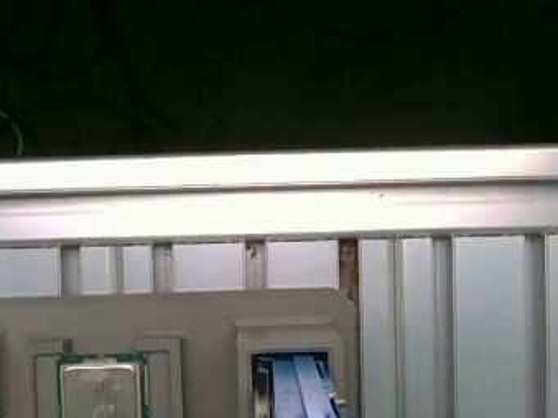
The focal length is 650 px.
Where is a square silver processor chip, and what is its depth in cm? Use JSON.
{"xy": [101, 389], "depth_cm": 25.9}
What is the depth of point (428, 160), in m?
0.276
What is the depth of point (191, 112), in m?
1.110
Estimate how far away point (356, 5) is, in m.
1.102
